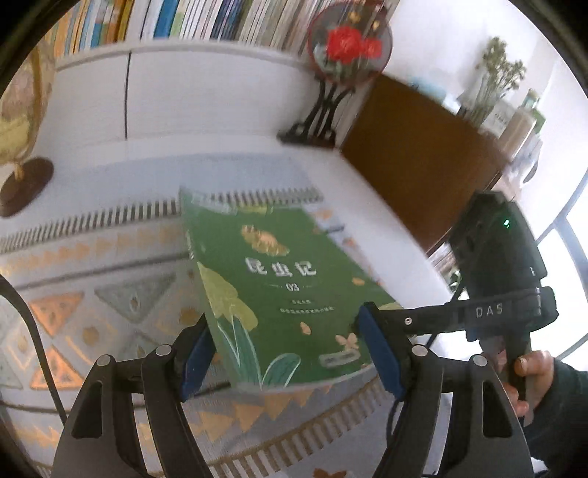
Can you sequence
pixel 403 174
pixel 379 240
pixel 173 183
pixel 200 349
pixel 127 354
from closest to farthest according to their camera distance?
1. pixel 200 349
2. pixel 127 354
3. pixel 173 183
4. pixel 379 240
5. pixel 403 174

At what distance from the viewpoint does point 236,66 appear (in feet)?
0.989

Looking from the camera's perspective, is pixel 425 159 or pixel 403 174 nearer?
pixel 425 159

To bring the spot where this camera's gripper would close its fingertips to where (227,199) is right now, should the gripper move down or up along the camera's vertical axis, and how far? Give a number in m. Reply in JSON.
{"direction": "up", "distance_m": 0.093}

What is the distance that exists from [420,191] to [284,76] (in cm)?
35.3

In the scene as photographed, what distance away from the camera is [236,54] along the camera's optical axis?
282mm

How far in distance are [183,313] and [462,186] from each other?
17.75 inches

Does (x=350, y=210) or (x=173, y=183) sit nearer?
(x=173, y=183)

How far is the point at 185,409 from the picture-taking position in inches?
4.84

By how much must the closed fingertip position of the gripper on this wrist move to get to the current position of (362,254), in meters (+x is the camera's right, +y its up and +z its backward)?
(0.097, 0.021, -0.168)

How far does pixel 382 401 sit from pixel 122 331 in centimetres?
24.9

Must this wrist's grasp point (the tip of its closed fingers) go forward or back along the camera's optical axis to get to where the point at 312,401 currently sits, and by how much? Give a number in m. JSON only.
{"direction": "forward", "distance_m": 0.028}

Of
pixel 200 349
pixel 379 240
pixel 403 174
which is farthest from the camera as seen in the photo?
pixel 403 174

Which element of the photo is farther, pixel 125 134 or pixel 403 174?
pixel 403 174

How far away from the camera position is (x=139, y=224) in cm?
21.0

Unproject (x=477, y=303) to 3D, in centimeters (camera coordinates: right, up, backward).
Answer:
(10.8, -3.4, -9.5)

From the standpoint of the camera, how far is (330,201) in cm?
35.5

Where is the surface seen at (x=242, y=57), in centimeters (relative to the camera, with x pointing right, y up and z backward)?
(-8.7, 33.2, -29.1)

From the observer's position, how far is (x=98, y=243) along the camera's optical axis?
0.576ft

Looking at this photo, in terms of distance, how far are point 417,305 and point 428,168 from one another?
0.868 ft

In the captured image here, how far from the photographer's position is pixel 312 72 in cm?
36.5

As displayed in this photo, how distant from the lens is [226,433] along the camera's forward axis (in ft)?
0.397

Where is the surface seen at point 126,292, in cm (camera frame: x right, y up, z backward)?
(-15.0, -4.3, -16.2)

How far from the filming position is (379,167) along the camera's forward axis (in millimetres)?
470

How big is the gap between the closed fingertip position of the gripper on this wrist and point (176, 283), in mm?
121

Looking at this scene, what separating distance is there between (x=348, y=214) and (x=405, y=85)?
1.067 feet

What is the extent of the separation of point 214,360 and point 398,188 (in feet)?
1.494
